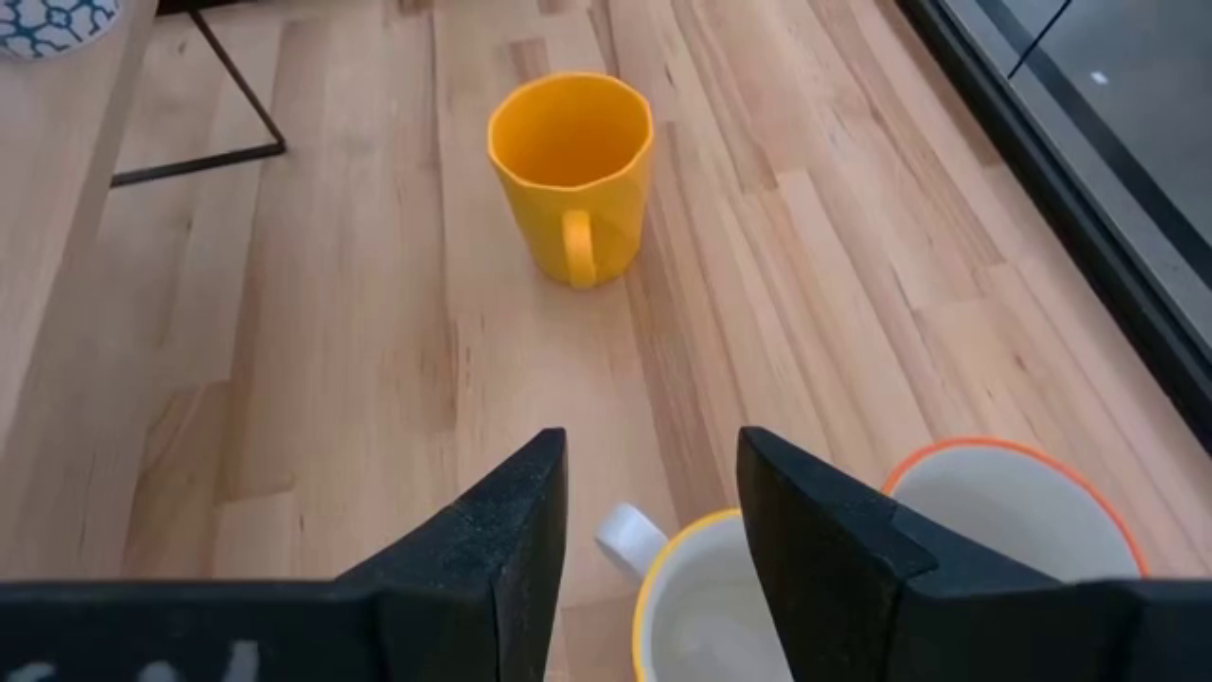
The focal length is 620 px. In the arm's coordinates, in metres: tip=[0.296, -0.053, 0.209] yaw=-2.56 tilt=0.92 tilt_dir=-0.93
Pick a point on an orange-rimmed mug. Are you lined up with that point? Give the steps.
Orange-rimmed mug: at (1014, 521)
Where the gripper would land if lowered straight down: (657, 580)
Gap right in the image ≈ 0.138 m
Gap up in the image ≈ 0.026 m
Image right, in the arm's axes = (cos(yaw), sin(yaw)) = (cos(-2.56), sin(-2.56)) = (-0.836, -0.549)
Image up, in the arm's axes = (-sin(yaw), cos(yaw)) = (0.549, -0.836)
Move = gap right · image right + gap up · image up = 0.138 · (-0.836, -0.549) + 0.026 · (0.549, -0.836) = (-0.101, -0.097) m
New position = tip + move = (0.296, -0.053) + (-0.101, -0.097) = (0.195, -0.150) m
Distance to move = √((-0.101)² + (-0.097)²) = 0.140 m
Lined up (within 0.02 m)? 0.140 ≥ 0.02, so no
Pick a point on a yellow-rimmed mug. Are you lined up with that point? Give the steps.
Yellow-rimmed mug: at (711, 616)
Where the gripper would land if lowered straight down: (657, 580)
Gap right in the image ≈ 0.026 m
Gap up in the image ≈ 0.003 m
Image right, in the arm's axes = (cos(yaw), sin(yaw)) = (cos(-2.56), sin(-2.56)) = (-0.836, -0.549)
Image up, in the arm's axes = (-sin(yaw), cos(yaw)) = (0.549, -0.836)
Move = gap right · image right + gap up · image up = 0.026 · (-0.836, -0.549) + 0.003 · (0.549, -0.836) = (-0.020, -0.017) m
New position = tip + move = (0.296, -0.053) + (-0.020, -0.017) = (0.276, -0.070) m
Distance to move = √((-0.020)² + (-0.017)²) = 0.026 m
Lined up (within 0.02 m)? 0.026 ≥ 0.02, so no
